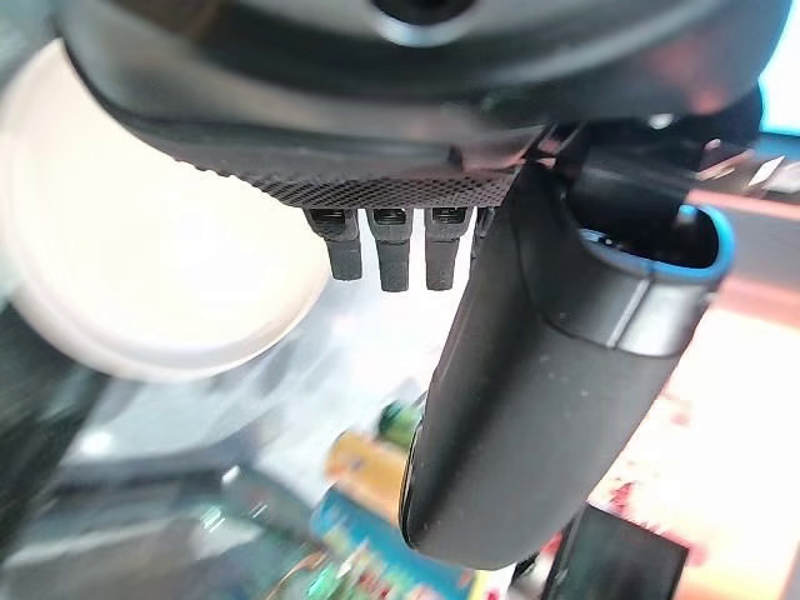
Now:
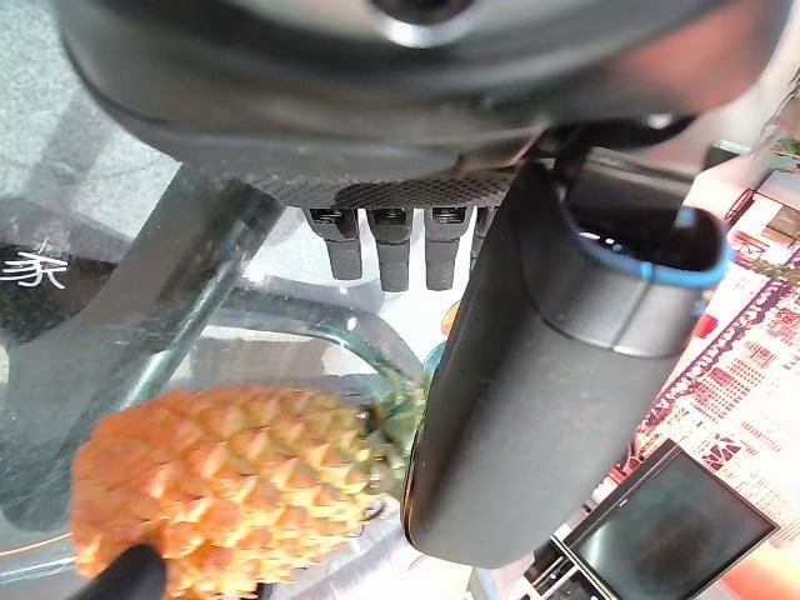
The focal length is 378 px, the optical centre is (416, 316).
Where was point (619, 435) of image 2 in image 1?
on the gripper
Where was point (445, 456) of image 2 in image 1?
on the gripper
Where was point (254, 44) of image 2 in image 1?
on the gripper
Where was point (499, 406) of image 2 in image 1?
on the gripper
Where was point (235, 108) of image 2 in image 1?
on the gripper
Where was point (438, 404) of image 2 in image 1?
on the gripper
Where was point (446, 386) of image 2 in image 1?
on the gripper
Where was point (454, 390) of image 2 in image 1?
on the gripper
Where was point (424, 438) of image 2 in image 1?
on the gripper
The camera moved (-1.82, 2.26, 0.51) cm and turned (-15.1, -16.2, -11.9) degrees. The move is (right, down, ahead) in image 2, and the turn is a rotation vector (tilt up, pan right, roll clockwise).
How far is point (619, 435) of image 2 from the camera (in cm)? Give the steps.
Match in image 1: it moves with the camera, so can't triangulate
Depth ≈ 6.2 cm
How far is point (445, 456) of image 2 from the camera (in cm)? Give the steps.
Match in image 1: it moves with the camera, so can't triangulate
Depth ≈ 7.5 cm
